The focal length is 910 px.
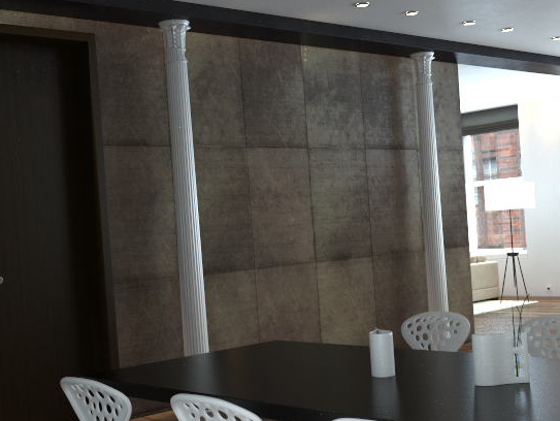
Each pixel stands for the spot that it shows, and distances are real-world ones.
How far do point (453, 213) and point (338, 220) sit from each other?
5.63 ft

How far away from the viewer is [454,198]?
372 inches

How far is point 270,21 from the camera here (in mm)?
7232

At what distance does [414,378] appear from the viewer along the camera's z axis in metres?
3.40

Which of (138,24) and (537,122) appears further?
(537,122)

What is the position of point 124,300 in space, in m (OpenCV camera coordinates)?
(-1.14, 0.66, 6.65)

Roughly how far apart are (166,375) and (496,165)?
1178 cm

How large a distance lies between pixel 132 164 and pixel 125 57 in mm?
794

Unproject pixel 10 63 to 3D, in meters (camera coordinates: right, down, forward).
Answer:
(-1.88, -1.03, 6.41)

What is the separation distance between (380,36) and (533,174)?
6.62 m

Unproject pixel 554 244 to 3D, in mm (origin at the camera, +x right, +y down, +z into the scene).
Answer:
(4108, 505, 13742)

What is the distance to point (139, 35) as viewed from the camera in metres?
6.89

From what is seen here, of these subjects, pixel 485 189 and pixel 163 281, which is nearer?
pixel 163 281

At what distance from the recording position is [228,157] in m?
7.41

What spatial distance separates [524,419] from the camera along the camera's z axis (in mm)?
2606

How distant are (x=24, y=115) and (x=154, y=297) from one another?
1624 millimetres

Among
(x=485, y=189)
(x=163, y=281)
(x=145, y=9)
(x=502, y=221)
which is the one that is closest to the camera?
(x=145, y=9)

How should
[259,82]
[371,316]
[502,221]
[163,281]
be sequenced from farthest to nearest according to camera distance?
[502,221], [371,316], [259,82], [163,281]

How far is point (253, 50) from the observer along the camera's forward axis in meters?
7.67

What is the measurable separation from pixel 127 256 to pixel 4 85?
58.3 inches

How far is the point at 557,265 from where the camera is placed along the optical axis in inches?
540

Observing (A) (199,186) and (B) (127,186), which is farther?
(A) (199,186)

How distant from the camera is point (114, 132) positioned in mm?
6685
